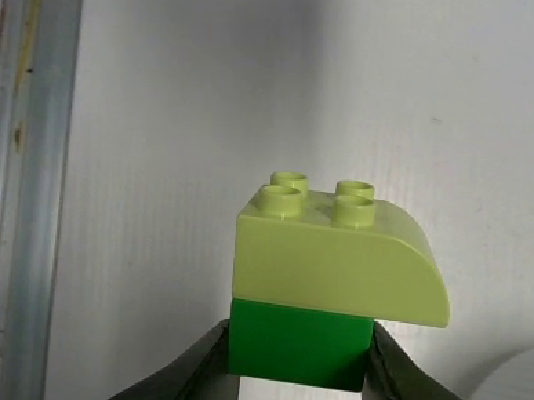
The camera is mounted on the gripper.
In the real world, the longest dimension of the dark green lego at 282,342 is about 3.1 centimetres.
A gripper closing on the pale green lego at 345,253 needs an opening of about 4.2 centimetres.
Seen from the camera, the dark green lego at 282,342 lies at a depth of 12.2 centimetres.
